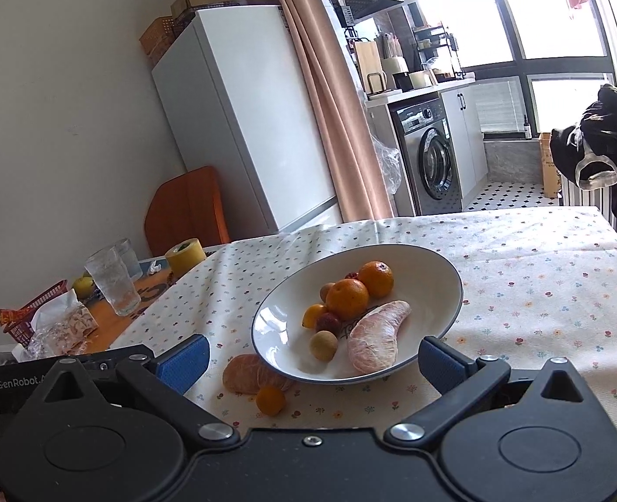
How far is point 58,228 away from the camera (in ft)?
3.360

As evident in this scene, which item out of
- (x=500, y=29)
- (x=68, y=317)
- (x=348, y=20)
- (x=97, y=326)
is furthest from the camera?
(x=500, y=29)

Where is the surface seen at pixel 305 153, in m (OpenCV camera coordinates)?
(-0.012, -0.364, 1.184)

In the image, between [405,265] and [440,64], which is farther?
[440,64]

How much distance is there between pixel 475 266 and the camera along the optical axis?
1.104 ft

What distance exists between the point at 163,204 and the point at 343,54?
972 millimetres

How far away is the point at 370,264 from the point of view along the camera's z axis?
1.099ft

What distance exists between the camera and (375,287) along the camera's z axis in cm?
32.5

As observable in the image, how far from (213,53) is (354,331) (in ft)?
3.290

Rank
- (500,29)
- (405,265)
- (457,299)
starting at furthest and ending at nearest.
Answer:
(500,29) > (405,265) > (457,299)

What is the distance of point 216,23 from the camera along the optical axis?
2.859 feet

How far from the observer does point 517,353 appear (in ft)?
0.695

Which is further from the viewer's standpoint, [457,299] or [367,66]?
[367,66]

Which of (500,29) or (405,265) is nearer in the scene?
(405,265)

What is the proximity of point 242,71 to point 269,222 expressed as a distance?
1.753 feet

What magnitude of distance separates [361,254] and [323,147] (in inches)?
37.26

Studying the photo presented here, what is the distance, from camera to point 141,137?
123.4cm

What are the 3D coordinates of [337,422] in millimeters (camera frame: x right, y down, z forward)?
(22, 129, 222)

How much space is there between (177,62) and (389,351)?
4.120ft

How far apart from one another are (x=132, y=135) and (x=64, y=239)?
0.528m

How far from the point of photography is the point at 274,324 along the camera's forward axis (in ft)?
1.067

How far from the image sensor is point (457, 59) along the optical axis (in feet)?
6.897

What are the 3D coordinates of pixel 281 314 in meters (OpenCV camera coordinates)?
(-0.028, 0.066, 0.341)
